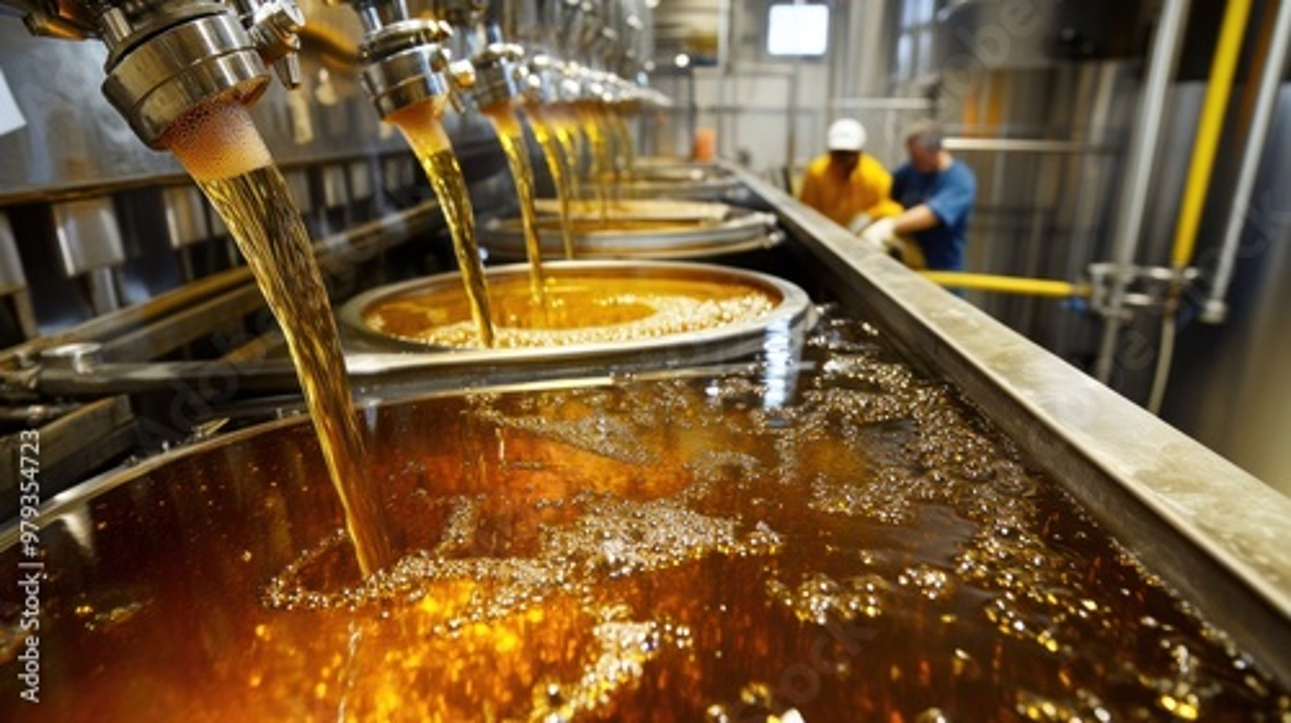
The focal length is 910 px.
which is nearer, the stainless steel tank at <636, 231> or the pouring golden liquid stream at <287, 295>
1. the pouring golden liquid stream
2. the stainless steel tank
1
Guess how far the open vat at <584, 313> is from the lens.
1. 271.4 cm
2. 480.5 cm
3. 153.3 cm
3
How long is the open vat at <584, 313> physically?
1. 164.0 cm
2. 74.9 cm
2
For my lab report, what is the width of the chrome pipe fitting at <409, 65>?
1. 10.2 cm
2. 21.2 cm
1
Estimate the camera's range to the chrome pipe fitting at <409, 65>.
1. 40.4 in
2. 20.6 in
1
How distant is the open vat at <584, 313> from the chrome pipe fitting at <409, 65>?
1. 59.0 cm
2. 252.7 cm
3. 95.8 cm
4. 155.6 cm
1
